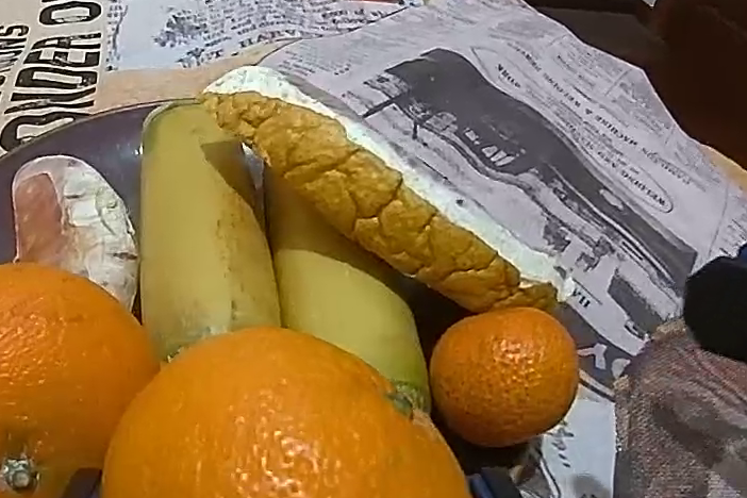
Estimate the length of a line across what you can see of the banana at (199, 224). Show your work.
Real size ≈ 3.3 cm
Opposite edges: (139, 238), (257, 211)
Size in pixels = sqrt((257 - 139)^2 + (238 - 211)^2) = 121 px
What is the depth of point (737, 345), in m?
0.10
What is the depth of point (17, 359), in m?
0.11
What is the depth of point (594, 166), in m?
0.29
